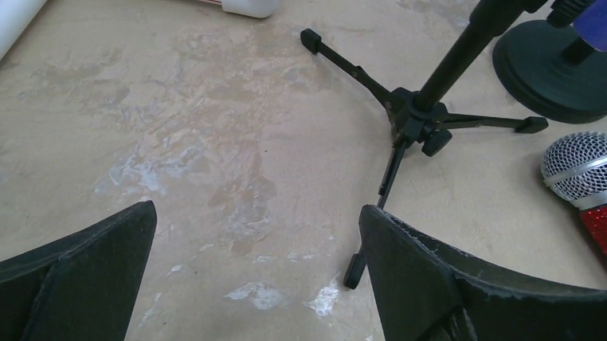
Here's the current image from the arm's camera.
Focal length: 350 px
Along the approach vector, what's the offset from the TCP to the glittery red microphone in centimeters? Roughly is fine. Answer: Around 7 centimetres
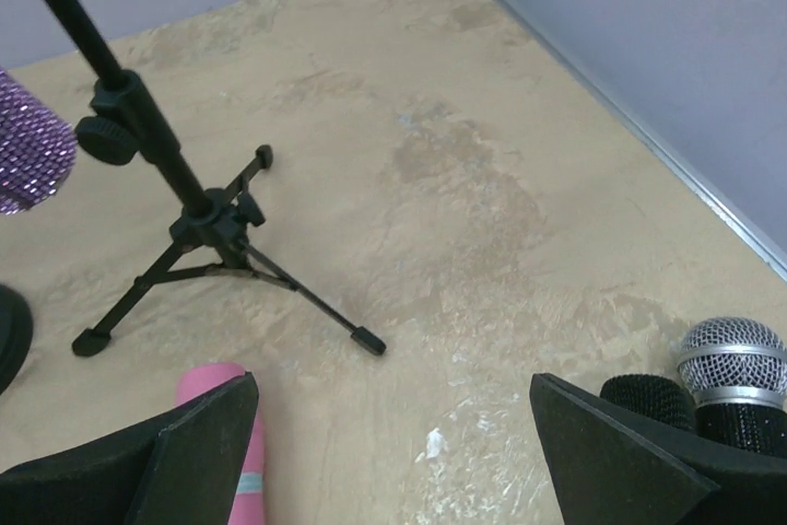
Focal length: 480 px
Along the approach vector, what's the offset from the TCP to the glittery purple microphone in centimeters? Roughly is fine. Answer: Around 4 centimetres
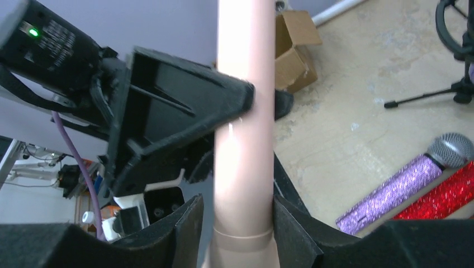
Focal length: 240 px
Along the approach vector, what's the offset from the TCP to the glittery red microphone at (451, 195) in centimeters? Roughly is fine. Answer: Around 11 centimetres
